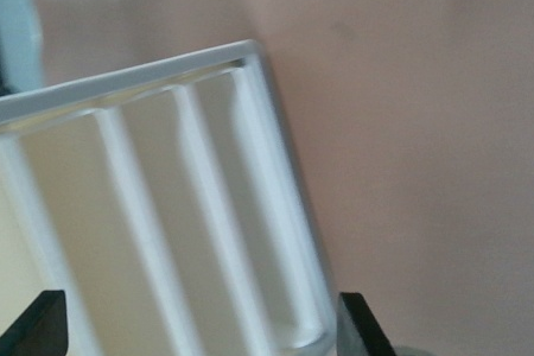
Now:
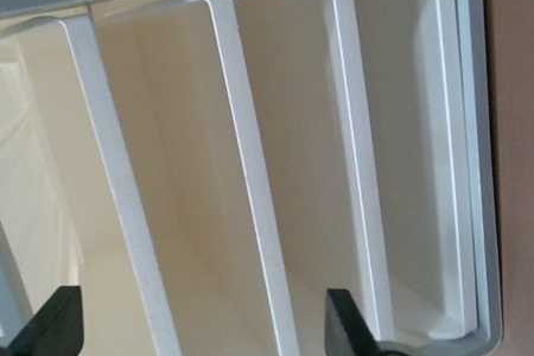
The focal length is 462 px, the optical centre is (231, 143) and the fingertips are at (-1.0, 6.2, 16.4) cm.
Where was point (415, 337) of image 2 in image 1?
[287, 352]
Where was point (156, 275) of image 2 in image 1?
[93, 339]
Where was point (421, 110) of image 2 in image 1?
[250, 175]
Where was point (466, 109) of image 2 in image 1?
[280, 168]
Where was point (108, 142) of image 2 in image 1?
[42, 231]
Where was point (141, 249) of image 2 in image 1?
[77, 318]
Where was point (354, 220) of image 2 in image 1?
[227, 263]
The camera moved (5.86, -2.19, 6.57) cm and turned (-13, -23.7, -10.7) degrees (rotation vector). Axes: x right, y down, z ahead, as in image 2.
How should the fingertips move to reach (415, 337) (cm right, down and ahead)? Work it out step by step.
Match in image 1: (287, 352)
Lens distortion: small
Corrected for the turn = (287, 352) rotated by (13, 23.7, 10.7) degrees = (455, 278)
Parallax in y = 278 - 337 = -59 px
Pixels from centre = 278 - 143 = 135 px
Depth = (focal length * move down - pixels from centre * move ahead) / parallax = (462 * (-2.19) - 135 * 6.57) / (-59) = (-1011.78 - 886.95) / (-59) = -1898.73 / (-59) = 32.2 cm
Right of the camera: about 13.0 cm
Down from the camera: about 13.7 cm
Offset = (right, down, depth) - fingertips = (13.0, 13.7, 32.2) - (-1.0, 6.2, 16.4) = (14.0, 7.5, 15.8) cm
Would the fingertips close on that exact spot? no
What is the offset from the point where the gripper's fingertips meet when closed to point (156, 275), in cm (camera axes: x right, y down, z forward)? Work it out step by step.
Match in image 1: (93, 339)
Lens distortion: small
Corrected for the turn = (93, 339) rotated by (13, 23.7, 10.7) degrees = (269, 209)
Parallax in x = 269 - 156 = 113 px
Pixels from centre = 269 - 231 = 38 px
Depth = (focal length * move right - pixels from centre * move ahead) / parallax = (462 * 5.86 - 38 * 6.57) / 113 = (2707.32 - 249.66) / 113 = 2457.66 / 113 = 21.7 cm
Right of the camera = (x - centre x) * depth / focal length = (156 - 231) * 21.7 / 462 = -3.5 cm
Down from the camera = (y - centre y) * depth / focal length = (275 - 143) * 21.7 / 462 = 6.2 cm
Offset = (right, down, depth) - fingertips = (-3.5, 6.2, 21.7) - (-1.0, 6.2, 16.4) = (-2.5, 0.0, 5.3) cm
Would the fingertips close on that exact spot? no
